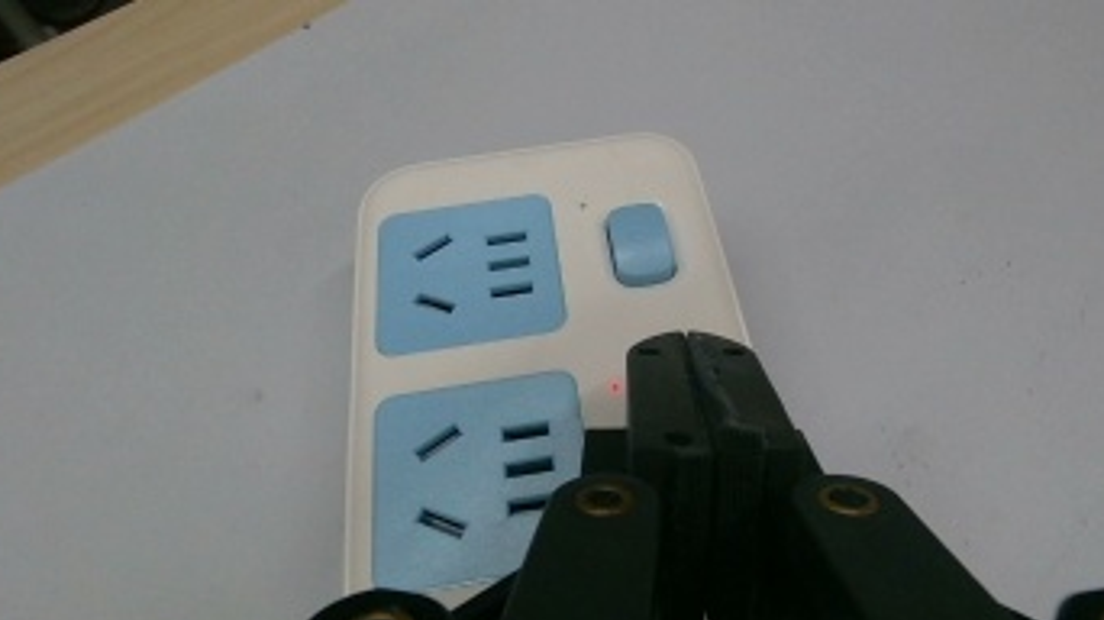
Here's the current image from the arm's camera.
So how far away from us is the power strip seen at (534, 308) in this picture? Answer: About 12.8 centimetres.
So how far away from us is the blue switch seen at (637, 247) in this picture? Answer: About 13.2 centimetres.
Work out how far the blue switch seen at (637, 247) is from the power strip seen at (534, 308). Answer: About 2.3 centimetres.
